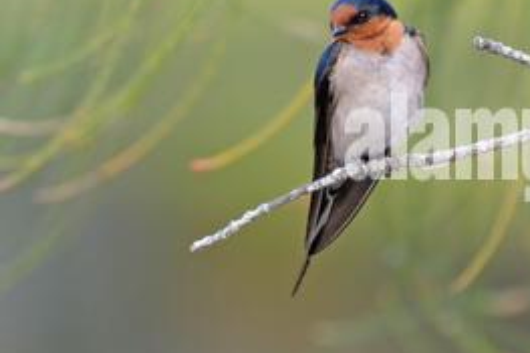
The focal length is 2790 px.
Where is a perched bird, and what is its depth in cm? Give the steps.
Pixel: (361, 99)
Edge pixels: (293, 293), (385, 3)
Apparent size = √((385 - 293)² + (293 - 3)²) = 304 px
Real size ≈ 14.3 cm
Distance = focal length · real size / apparent size = 2790 · 14.3 / 304 = 131.2 cm
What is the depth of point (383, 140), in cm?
127.8
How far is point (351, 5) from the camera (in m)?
1.274
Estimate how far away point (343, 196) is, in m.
1.239
